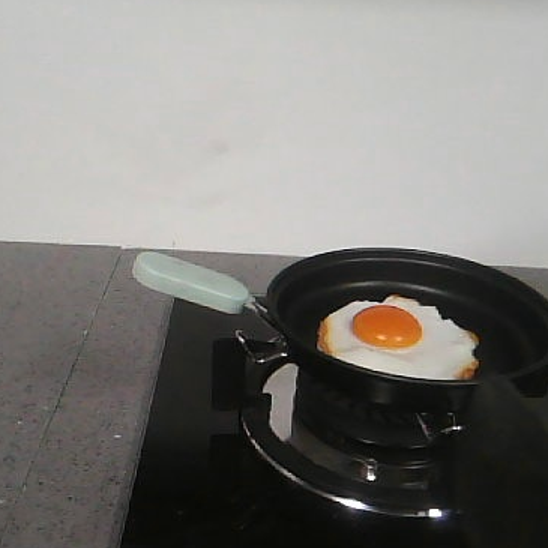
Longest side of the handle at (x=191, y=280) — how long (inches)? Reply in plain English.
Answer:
The overall length of the handle at (x=191, y=280) works out to 2.6 in.
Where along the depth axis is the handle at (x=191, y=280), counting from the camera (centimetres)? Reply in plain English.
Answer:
The handle at (x=191, y=280) is at a depth of 39.1 cm.
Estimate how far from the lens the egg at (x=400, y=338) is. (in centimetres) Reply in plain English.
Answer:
The egg at (x=400, y=338) sits 41.4 cm from the camera.
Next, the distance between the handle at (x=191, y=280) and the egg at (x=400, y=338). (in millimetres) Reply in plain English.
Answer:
From the handle at (x=191, y=280) to the egg at (x=400, y=338) it is 123 mm.
